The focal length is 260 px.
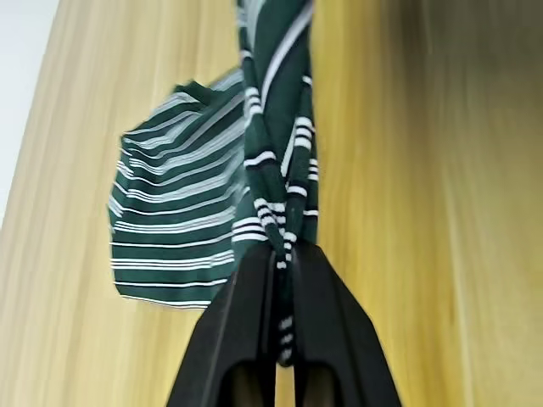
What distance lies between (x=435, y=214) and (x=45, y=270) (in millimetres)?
551

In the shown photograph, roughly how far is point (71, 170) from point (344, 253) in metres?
0.50

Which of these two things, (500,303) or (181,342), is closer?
(500,303)

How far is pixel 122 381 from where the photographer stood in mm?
258

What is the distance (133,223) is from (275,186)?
0.21 m

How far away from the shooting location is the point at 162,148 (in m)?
0.27

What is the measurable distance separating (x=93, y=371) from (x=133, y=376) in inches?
3.09

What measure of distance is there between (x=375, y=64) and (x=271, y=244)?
169mm

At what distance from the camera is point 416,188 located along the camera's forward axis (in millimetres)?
150

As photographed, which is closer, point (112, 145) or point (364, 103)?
point (364, 103)

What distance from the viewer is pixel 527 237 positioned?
119 mm

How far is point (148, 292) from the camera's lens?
0.23 meters

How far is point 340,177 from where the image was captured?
176 millimetres

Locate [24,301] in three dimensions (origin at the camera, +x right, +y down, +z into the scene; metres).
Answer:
(-0.440, 0.144, 0.444)

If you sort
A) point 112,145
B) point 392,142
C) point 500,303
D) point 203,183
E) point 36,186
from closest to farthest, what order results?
1. point 500,303
2. point 392,142
3. point 203,183
4. point 112,145
5. point 36,186

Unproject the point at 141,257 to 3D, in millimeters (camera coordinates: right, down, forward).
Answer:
(-125, 35, 239)

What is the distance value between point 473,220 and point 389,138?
67mm

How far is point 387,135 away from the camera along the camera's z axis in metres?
0.17

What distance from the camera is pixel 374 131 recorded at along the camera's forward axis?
0.560 ft

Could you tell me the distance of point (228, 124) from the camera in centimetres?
22.6

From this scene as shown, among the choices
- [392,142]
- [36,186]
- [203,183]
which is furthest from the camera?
[36,186]

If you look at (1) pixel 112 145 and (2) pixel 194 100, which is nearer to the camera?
(2) pixel 194 100

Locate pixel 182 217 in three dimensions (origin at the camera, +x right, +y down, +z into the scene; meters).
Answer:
(-0.082, -0.002, 0.228)
